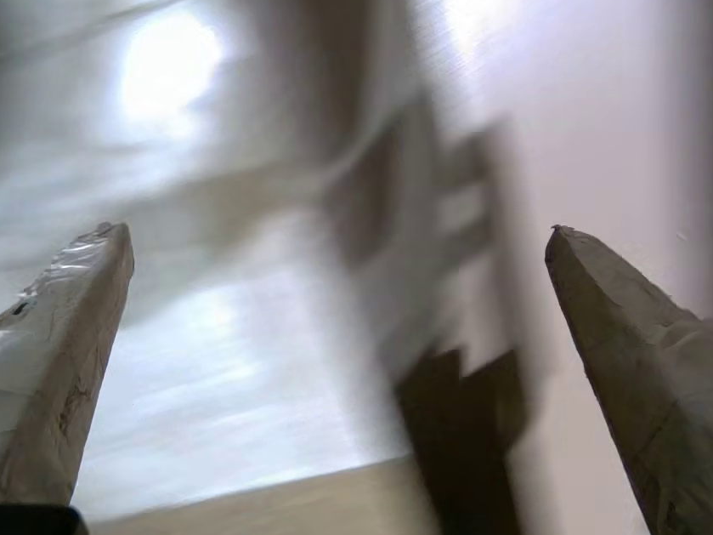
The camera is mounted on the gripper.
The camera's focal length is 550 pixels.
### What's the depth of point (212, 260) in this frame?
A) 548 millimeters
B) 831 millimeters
A)

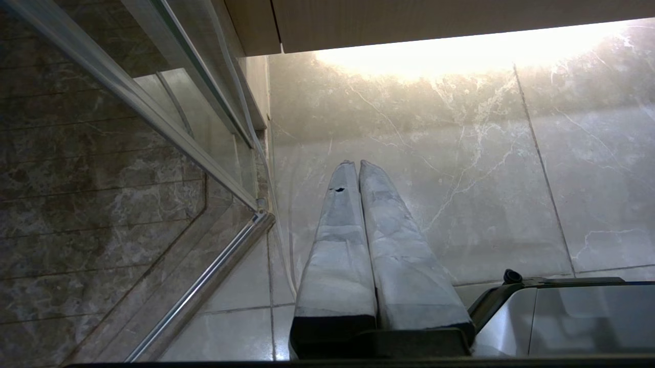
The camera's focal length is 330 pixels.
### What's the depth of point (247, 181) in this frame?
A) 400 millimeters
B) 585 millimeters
B)

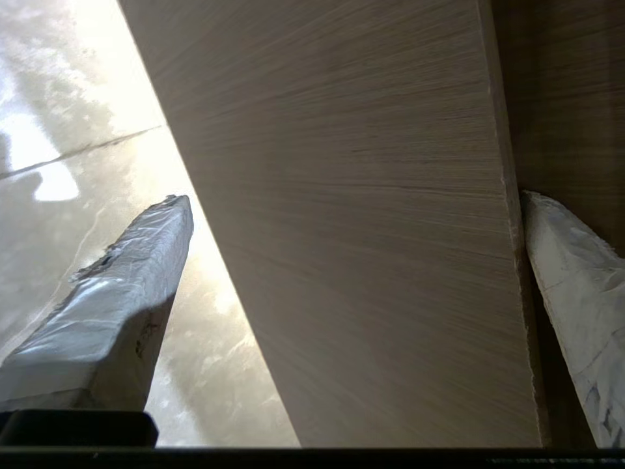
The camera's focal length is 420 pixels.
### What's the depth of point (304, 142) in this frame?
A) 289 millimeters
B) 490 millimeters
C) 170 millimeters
C)

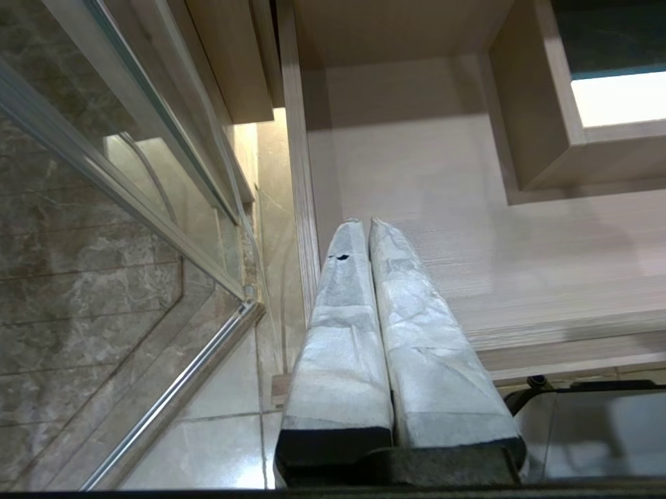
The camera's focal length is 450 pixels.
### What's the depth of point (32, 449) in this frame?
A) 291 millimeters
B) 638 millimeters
B)

